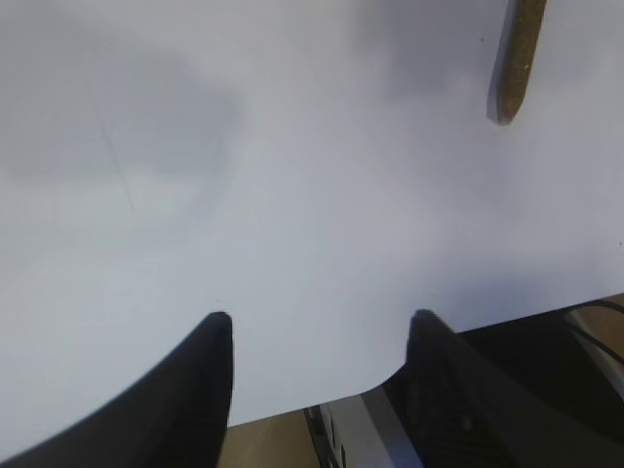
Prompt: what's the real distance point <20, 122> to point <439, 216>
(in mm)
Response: 230 millimetres

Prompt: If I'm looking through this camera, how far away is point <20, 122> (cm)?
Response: 24.6 centimetres

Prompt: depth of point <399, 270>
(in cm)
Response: 28.7 centimetres

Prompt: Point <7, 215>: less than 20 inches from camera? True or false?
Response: true

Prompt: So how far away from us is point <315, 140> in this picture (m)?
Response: 0.264 metres

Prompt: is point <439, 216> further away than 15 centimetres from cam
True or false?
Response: true

